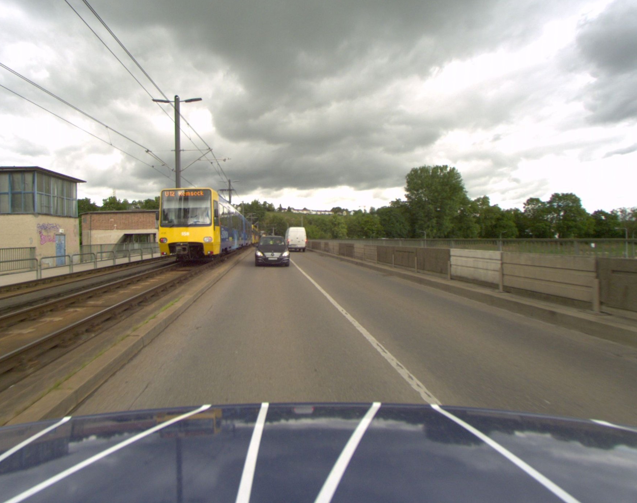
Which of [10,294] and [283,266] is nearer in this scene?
[10,294]

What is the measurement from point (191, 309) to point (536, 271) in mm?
7088

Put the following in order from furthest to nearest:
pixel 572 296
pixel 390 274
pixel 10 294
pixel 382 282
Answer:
pixel 390 274
pixel 382 282
pixel 10 294
pixel 572 296

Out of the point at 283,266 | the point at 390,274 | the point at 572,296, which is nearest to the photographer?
the point at 572,296

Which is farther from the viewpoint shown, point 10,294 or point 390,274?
point 390,274

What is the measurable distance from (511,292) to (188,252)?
431 inches

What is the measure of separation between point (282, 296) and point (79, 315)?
15.9ft

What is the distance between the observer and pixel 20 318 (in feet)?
18.4

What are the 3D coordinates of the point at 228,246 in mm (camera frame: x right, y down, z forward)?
(-5228, -298, 18211)

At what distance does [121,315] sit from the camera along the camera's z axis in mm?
5833

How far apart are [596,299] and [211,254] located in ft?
39.8

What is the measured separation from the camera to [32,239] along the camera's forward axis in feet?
49.7

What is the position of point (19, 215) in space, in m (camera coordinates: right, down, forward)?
(-15.70, -1.88, 14.99)

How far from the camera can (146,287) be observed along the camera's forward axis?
9699mm

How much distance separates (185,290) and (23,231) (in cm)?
1295

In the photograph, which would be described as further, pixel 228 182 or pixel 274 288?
pixel 228 182

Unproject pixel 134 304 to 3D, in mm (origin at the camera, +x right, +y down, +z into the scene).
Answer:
(-3874, 1124, 6422)

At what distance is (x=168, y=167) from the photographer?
1790 cm

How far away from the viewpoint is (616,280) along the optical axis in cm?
571

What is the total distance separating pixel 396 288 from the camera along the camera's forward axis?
429 inches

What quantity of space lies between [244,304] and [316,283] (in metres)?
4.02

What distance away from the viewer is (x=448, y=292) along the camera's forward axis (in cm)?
935

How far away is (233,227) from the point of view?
20684 mm
